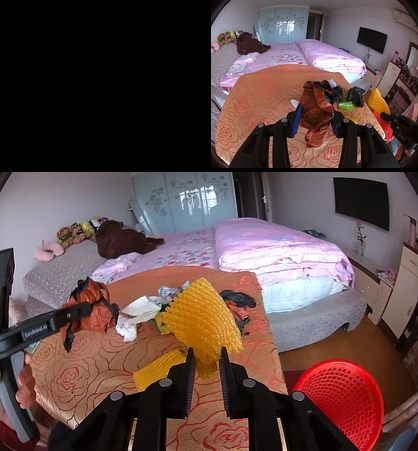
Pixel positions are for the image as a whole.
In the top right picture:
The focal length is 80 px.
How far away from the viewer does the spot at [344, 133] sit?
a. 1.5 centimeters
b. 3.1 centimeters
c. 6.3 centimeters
c
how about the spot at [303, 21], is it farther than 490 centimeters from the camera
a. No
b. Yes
a
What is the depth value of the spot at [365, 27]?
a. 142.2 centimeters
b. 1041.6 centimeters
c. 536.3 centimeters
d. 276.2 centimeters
a
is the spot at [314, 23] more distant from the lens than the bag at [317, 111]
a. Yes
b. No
a
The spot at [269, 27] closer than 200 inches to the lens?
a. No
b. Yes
b
